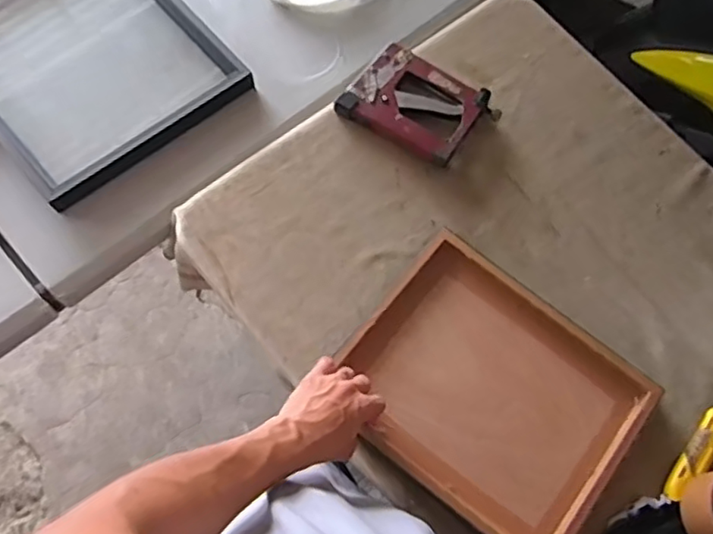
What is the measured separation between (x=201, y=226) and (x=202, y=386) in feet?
2.63

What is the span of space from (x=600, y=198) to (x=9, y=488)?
1364mm

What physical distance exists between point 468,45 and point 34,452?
1.27m

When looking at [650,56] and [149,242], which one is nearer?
[149,242]

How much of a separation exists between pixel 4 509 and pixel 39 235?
0.90 m

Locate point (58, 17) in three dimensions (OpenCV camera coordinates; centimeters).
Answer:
(-40.3, -34.0, 89.5)

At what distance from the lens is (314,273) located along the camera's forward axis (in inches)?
29.21

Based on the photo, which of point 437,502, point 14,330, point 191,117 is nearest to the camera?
point 437,502

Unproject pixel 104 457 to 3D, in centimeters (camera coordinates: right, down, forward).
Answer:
(-55.2, 42.5, 137.9)

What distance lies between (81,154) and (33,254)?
0.466 feet

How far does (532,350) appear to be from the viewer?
698 millimetres

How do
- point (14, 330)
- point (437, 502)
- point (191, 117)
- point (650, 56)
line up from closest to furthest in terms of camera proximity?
point (437, 502) → point (14, 330) → point (191, 117) → point (650, 56)

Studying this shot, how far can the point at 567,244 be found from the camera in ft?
2.51

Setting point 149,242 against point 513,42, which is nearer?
point 149,242

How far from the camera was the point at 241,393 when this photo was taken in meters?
1.45

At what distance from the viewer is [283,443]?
0.52m

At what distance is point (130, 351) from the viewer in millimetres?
1498

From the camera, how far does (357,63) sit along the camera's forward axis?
0.85 meters

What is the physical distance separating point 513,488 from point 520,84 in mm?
539

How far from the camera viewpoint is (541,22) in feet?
2.96

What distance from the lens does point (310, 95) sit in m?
0.84

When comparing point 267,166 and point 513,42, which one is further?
point 513,42

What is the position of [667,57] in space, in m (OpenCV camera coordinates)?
(0.667, -0.448, 1.275)
